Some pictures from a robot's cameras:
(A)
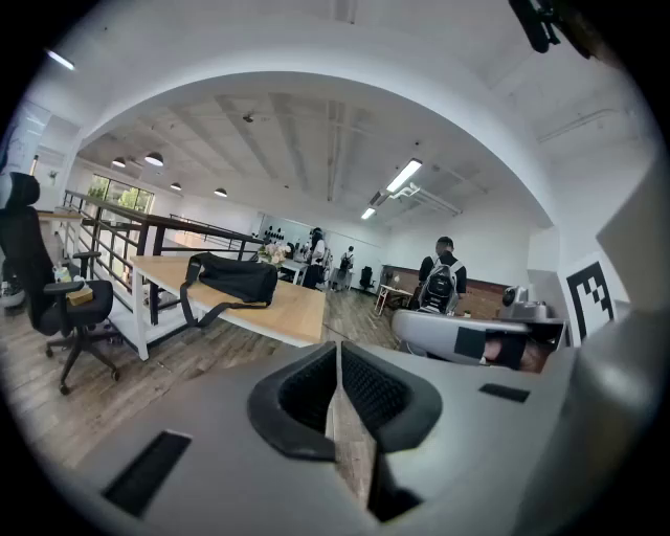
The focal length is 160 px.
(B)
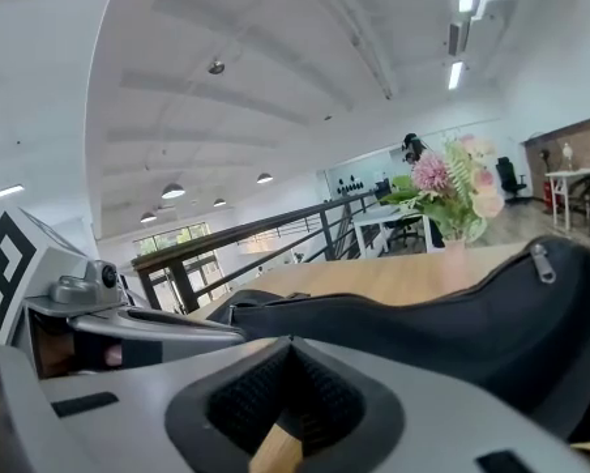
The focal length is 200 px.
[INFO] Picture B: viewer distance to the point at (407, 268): 0.6 m
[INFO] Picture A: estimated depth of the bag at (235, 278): 0.7 m
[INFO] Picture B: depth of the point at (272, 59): 2.6 m
